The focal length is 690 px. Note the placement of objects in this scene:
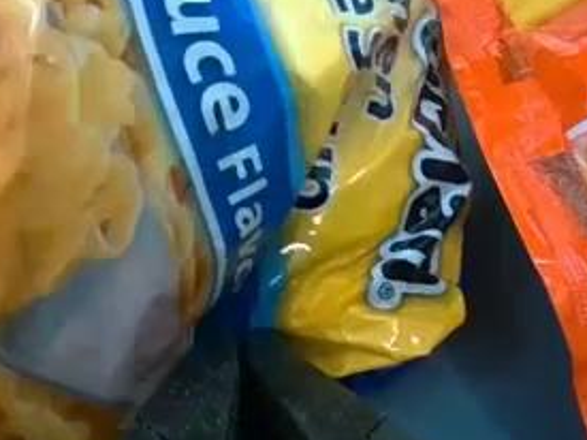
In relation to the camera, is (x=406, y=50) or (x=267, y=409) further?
(x=406, y=50)

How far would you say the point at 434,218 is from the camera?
10.3cm

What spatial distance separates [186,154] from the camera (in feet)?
0.28

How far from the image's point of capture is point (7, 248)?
73 mm

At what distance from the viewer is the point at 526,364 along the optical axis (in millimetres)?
110

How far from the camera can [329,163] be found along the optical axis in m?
0.10

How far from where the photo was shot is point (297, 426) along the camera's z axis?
74mm

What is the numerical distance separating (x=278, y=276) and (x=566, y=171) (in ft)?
0.13

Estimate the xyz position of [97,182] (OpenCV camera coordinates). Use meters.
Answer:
(-0.023, -0.004, 0.077)

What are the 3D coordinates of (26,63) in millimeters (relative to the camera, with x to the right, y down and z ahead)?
(-30, -18, 75)

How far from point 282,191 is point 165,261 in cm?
1.9

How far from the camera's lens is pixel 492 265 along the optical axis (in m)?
0.12

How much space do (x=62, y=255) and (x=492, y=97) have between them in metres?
0.07

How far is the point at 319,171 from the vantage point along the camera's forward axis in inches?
3.84

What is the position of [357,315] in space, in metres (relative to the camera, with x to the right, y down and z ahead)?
(0.008, 0.013, 0.099)

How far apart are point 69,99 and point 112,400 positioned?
0.04m

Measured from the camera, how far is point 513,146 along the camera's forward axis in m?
0.10

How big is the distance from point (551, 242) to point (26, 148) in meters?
0.07

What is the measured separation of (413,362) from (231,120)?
0.05m

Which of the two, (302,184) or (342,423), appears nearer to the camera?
(342,423)
